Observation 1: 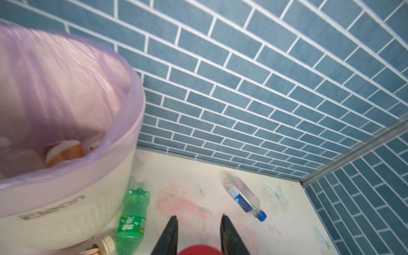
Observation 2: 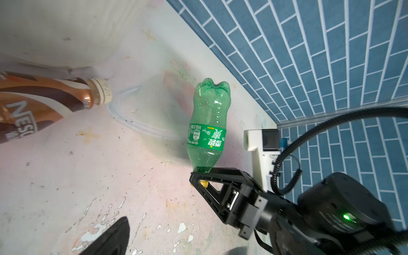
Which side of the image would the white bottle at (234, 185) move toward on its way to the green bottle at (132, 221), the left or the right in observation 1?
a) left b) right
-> a) left
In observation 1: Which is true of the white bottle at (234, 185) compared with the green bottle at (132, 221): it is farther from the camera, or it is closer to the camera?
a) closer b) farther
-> b) farther
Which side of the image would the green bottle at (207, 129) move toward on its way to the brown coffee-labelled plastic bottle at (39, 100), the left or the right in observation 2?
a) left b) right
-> a) left
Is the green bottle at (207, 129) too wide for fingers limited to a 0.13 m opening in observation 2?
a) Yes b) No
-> b) No
